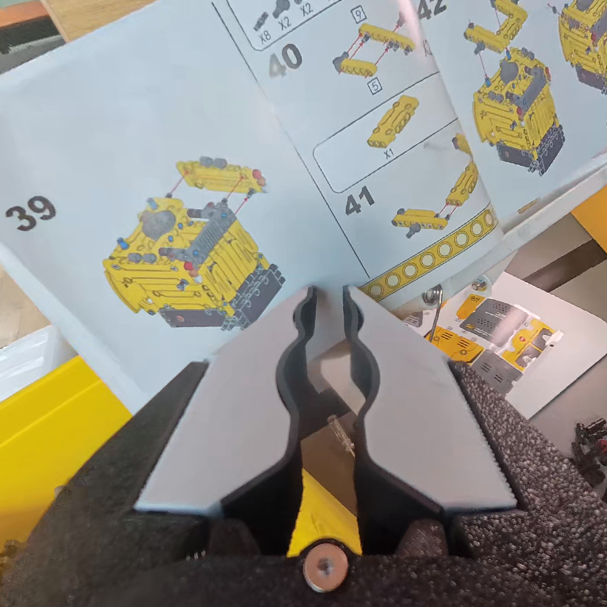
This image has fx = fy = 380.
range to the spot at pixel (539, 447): 2.7 inches.
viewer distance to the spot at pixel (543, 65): 7.1 inches.
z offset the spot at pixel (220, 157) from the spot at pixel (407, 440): 2.6 inches.
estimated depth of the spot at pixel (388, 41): 5.9 inches.
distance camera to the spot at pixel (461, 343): 12.8 inches.
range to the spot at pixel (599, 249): 15.1 inches.
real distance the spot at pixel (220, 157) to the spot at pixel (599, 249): 16.8 inches.
